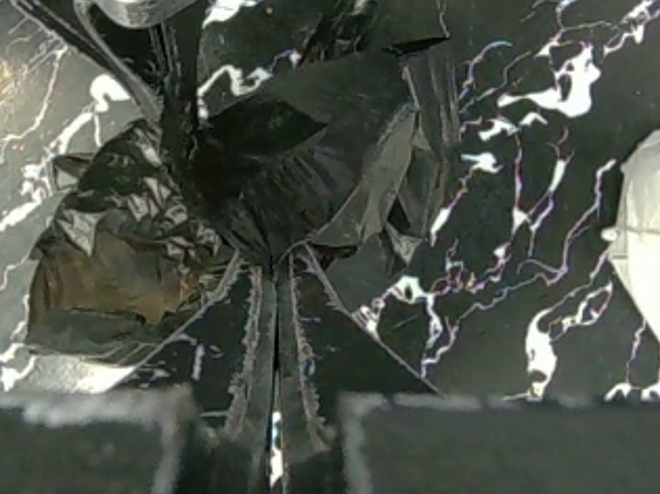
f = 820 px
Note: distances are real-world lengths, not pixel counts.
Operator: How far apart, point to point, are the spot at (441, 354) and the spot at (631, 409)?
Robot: About 41.0 centimetres
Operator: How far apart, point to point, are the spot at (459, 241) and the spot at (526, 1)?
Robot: About 13.3 centimetres
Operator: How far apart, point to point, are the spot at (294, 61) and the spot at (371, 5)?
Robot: About 5.0 centimetres
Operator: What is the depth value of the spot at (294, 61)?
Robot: About 42.6 centimetres
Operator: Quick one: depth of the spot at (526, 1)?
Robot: About 43.2 centimetres
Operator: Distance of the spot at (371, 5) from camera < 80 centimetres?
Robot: Yes
